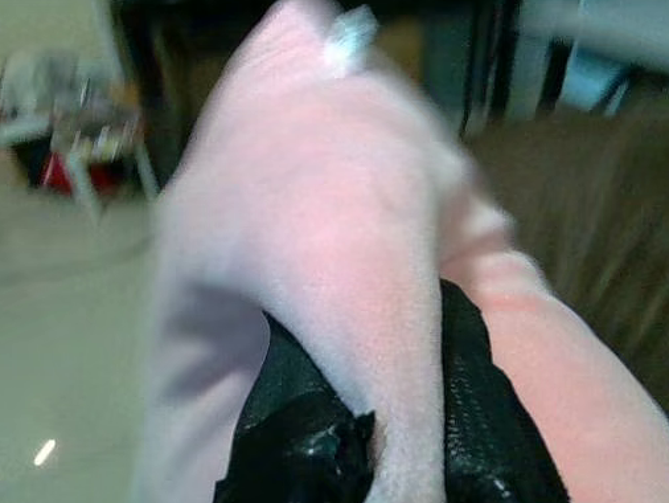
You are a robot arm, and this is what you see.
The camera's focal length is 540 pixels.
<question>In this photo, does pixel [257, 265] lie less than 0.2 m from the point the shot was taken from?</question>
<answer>Yes</answer>
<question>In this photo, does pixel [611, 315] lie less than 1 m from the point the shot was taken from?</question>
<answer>Yes</answer>
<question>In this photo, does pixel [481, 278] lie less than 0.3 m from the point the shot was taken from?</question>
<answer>Yes</answer>
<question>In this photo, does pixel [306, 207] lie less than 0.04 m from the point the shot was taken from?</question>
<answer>No</answer>
